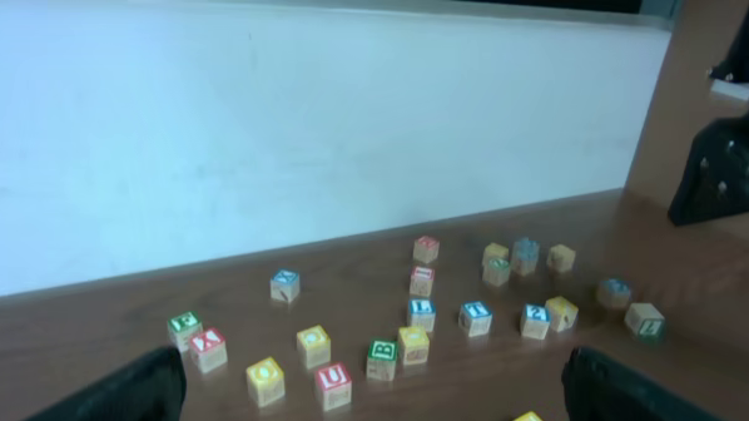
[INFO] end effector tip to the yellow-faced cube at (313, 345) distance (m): 0.37
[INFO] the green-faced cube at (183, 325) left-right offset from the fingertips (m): left by 0.21
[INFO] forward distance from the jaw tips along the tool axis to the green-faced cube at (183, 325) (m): 0.29
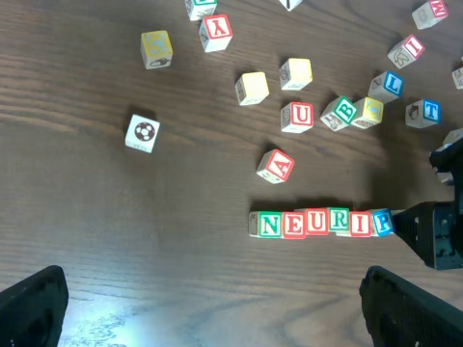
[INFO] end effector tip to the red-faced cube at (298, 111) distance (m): 0.33
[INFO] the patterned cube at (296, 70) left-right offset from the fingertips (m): right by 0.11
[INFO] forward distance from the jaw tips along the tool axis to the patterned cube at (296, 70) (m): 0.34
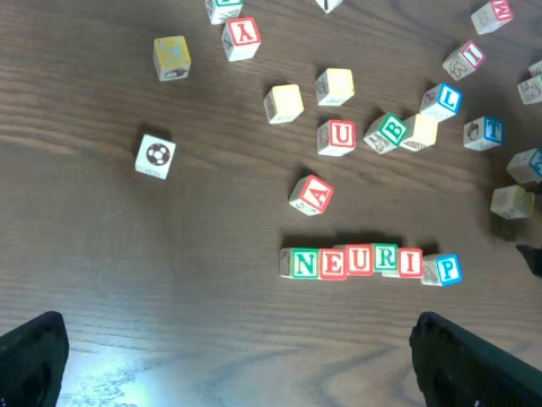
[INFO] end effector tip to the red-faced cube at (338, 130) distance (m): 0.33
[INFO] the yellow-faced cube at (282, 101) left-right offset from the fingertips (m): right by 0.05
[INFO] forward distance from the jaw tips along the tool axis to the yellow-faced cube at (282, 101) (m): 0.31
